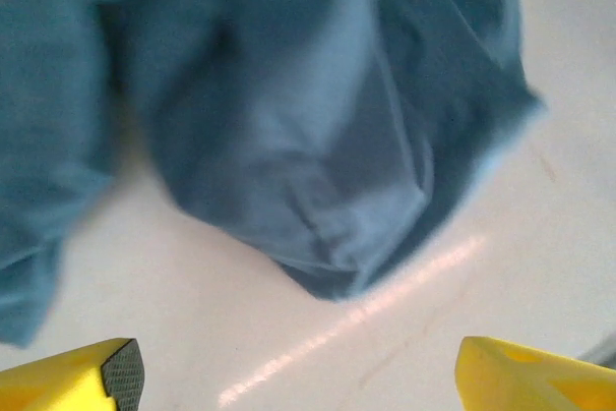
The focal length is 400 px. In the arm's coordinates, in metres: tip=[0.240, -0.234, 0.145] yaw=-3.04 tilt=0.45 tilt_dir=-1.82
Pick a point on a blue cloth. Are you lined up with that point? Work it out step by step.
Blue cloth: at (325, 107)
Going straight down, the gripper lands at: (260, 266)
Gap right in the picture ≈ 0.025 m
Gap up in the picture ≈ 0.074 m
Picture right, in the arm's axes = (cos(yaw), sin(yaw)) = (cos(-3.04), sin(-3.04)) = (-0.995, -0.101)
Picture up, in the arm's axes = (-sin(yaw), cos(yaw)) = (0.101, -0.995)
Move = gap right × picture right + gap up × picture up = 0.025 × (-0.995, -0.101) + 0.074 × (0.101, -0.995) = (-0.017, -0.076) m
Target = tip + move = (0.240, -0.234) + (-0.017, -0.076) = (0.223, -0.310) m
Distance to move = √((-0.017)² + (-0.076)²) = 0.078 m
Lined up (within 0.02 m)? 0.078 ≥ 0.02, so no
